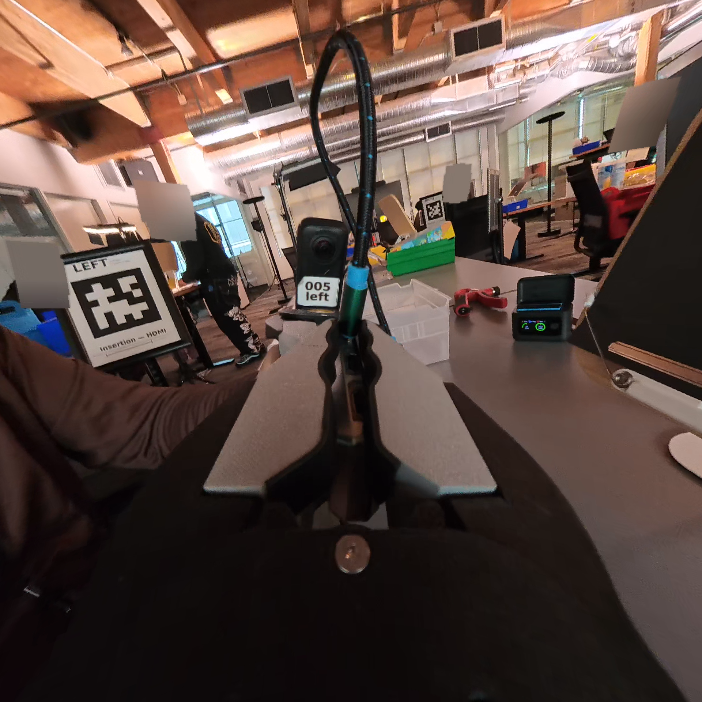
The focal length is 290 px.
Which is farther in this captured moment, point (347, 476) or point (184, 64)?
point (184, 64)

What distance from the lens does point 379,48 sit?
4185 millimetres

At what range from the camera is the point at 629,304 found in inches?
8.36

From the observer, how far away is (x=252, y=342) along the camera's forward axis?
2982 millimetres

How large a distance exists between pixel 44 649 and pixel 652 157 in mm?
5591

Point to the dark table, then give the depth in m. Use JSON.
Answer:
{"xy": [532, 399], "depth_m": 0.342}

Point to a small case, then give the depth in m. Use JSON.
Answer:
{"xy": [543, 311], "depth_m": 0.434}

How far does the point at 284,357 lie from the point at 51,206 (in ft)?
19.409

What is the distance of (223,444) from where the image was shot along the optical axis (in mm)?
73

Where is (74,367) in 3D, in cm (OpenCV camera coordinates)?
(-36.2, 2.2, 38.6)

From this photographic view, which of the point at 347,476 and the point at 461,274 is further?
the point at 461,274

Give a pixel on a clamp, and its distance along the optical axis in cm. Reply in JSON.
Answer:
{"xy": [480, 299], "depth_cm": 67.5}

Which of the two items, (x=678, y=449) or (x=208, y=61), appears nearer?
(x=678, y=449)

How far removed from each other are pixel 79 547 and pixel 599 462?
54.4 cm

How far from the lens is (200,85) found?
3.993 metres

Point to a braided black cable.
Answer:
[364, 152]

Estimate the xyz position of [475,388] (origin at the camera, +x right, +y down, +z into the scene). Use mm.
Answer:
(165, 49, 389)

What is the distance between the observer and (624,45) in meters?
4.500

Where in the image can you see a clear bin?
(414,323)

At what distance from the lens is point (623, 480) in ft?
0.754

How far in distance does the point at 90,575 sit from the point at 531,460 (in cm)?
48.5

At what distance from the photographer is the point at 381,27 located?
395.9 centimetres
